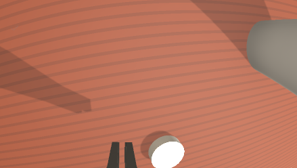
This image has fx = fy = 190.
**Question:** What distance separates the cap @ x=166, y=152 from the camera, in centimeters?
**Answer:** 18 centimeters

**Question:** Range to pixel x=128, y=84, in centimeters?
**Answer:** 17 centimeters

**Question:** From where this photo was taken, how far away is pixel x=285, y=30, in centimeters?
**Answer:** 14 centimeters

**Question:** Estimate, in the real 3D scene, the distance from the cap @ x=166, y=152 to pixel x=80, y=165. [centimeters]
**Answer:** 9 centimeters

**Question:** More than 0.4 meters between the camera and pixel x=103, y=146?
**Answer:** no

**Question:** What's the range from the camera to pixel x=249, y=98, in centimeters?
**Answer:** 21 centimeters

